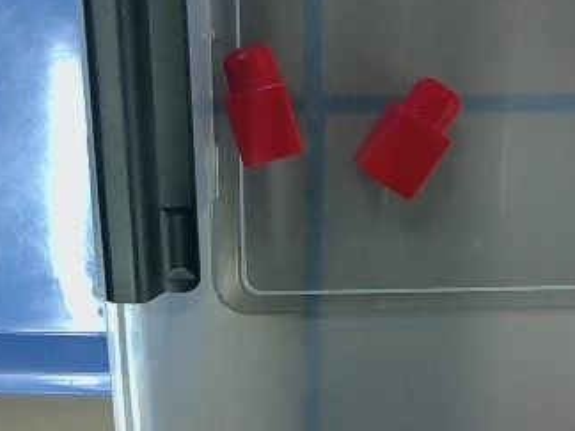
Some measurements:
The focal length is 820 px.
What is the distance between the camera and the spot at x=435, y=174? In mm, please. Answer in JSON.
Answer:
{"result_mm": 455}
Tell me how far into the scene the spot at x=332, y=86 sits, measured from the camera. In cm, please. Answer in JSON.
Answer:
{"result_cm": 43.9}
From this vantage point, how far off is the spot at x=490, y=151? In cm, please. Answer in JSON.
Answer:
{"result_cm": 45.3}
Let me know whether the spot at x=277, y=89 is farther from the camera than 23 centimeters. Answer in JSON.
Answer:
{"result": true}
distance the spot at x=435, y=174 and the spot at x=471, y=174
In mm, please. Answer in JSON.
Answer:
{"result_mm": 19}
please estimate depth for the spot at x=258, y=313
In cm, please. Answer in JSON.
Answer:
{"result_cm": 47.1}
